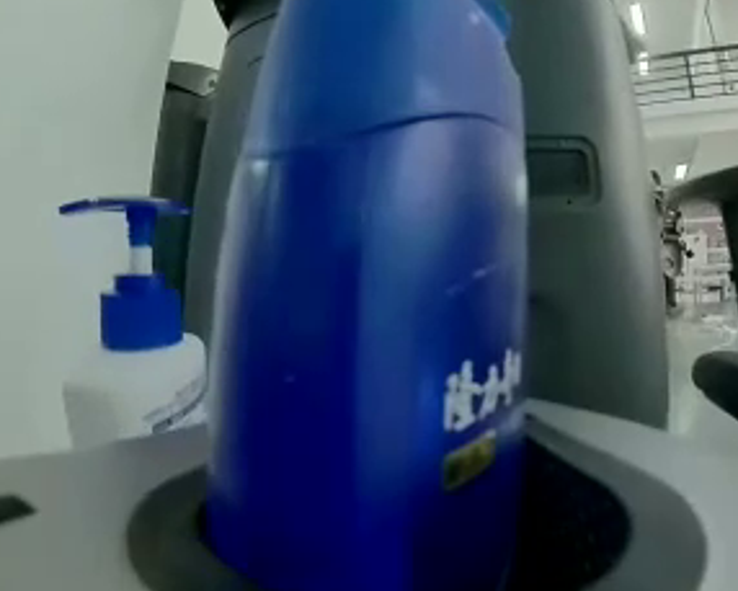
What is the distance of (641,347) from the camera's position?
0.296 meters

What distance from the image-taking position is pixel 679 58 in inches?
153.08

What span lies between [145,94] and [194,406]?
41.8cm

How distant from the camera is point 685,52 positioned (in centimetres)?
374.8

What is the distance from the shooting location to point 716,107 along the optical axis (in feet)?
11.798

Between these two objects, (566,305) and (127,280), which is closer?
(127,280)

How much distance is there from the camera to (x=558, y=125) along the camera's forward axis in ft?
0.941

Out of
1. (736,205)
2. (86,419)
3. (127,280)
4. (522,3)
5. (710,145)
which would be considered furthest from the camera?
(710,145)

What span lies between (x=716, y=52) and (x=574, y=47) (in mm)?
6531

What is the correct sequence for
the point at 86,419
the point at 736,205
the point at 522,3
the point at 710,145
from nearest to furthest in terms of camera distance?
the point at 86,419, the point at 522,3, the point at 736,205, the point at 710,145

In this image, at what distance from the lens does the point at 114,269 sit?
403 mm

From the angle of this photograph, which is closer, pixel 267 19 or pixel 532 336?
pixel 532 336

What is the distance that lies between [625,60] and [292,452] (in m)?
0.435

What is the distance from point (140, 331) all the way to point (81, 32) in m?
0.414

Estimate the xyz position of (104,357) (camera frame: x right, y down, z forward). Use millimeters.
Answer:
(-93, 25, 130)

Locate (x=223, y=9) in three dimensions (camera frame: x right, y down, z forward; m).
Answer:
(-0.220, -0.387, 0.441)

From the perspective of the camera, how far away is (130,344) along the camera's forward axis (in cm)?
13.5

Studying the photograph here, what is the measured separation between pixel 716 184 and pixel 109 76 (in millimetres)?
724

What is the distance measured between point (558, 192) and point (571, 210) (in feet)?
0.062

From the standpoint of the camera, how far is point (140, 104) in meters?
0.390

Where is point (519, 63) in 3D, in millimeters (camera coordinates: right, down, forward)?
(134, -205, 290)

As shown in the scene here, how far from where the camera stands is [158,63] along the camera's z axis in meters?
0.394
